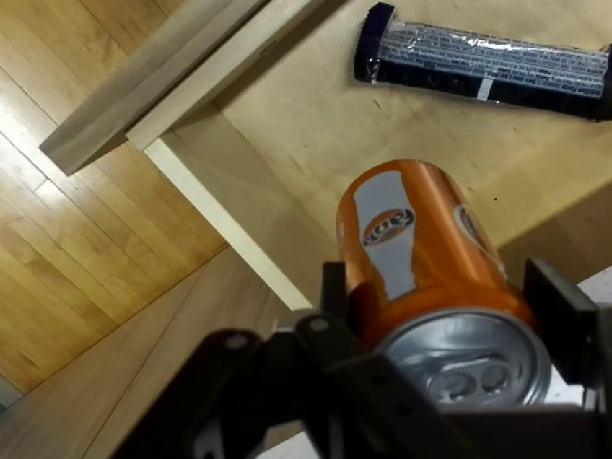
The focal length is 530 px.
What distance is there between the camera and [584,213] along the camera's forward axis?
1.138ft

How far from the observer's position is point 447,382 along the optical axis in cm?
13.9

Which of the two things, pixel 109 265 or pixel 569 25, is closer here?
pixel 569 25

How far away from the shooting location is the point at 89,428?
2.491 ft

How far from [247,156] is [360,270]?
20.9 cm

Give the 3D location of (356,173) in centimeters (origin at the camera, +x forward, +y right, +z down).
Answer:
(36.0, 3.4, -3.8)

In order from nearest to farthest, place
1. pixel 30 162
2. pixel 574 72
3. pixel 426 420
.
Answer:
pixel 426 420 < pixel 574 72 < pixel 30 162

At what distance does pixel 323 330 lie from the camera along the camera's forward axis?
0.398 ft

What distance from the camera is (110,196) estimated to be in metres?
1.224

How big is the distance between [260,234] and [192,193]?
0.152 ft

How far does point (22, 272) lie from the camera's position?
4.414 feet

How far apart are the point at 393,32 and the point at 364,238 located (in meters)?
0.182

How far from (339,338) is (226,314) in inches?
25.29

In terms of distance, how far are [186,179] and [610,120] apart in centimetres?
25.5

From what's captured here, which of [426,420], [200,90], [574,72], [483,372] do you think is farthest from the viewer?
[574,72]

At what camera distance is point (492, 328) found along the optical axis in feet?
0.434

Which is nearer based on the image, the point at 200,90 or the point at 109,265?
the point at 200,90

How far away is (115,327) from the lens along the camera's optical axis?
136.2 centimetres

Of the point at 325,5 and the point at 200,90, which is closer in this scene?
the point at 200,90

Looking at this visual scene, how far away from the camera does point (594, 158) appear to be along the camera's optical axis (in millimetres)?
332

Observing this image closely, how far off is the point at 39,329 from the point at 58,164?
1.299 meters

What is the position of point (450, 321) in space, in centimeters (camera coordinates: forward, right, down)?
(13.1, 3.7, 2.3)

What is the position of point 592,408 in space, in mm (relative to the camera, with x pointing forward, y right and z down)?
(102, 57, 36)
